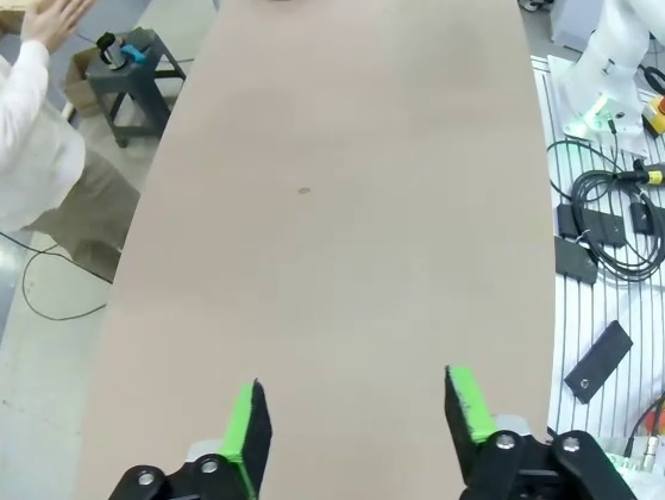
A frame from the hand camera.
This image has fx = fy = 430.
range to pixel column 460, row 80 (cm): 65.5
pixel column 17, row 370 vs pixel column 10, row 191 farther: pixel column 17, row 370
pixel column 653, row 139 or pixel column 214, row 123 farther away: pixel column 653, row 139
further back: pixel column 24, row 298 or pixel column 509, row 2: pixel column 24, row 298
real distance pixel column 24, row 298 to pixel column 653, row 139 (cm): 215.2
